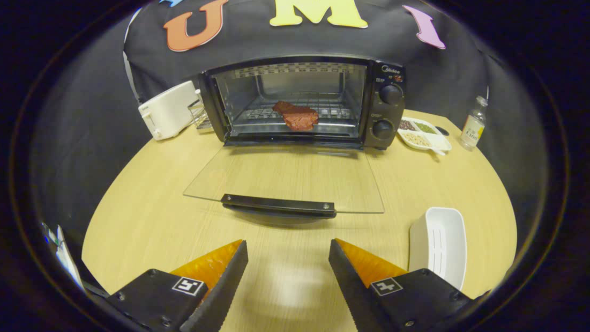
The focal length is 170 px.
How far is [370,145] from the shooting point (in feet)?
1.00

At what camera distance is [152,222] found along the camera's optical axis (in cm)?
20.6

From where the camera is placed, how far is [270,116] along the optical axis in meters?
0.36

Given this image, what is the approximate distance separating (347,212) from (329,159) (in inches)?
5.06

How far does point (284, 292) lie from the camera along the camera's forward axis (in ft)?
0.44

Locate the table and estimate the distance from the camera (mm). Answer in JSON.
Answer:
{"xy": [157, 216], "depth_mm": 217}

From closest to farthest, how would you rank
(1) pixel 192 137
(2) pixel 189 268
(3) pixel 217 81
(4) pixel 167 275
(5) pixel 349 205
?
(4) pixel 167 275 → (2) pixel 189 268 → (5) pixel 349 205 → (3) pixel 217 81 → (1) pixel 192 137

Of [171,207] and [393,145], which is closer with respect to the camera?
[171,207]

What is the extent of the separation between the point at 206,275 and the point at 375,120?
1.043 feet

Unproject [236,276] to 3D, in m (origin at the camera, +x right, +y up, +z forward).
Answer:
(-0.043, -0.093, 0.097)

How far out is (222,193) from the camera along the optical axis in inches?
10.19

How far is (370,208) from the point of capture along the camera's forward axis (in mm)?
221

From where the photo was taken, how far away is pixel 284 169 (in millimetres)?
299

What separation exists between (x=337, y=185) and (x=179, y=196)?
27.6 cm

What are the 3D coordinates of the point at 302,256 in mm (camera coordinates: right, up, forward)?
(9, -119, 173)

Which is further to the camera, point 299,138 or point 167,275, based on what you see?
point 299,138

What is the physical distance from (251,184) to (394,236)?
0.23 metres

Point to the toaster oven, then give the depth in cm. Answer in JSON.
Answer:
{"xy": [388, 111], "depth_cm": 24.4}

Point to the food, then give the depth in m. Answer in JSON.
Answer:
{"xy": [297, 116], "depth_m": 0.300}

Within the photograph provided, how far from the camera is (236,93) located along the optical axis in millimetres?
332
